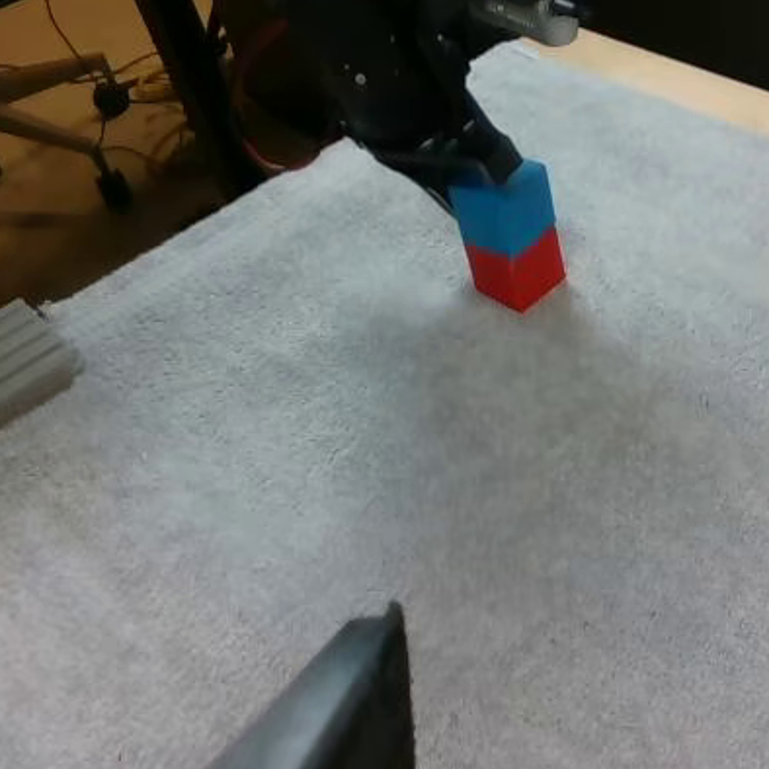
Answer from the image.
[request] Need depth of the blue cube @ (x=504, y=209) from the camera.
[reply] 0.629 metres
[request] What would you say the width of the blue cube @ (x=504, y=209) is?
[reply] 0.053 metres
[request] So how far away from us is the red cube @ (x=516, y=268) in this picture?
[reply] 0.657 metres
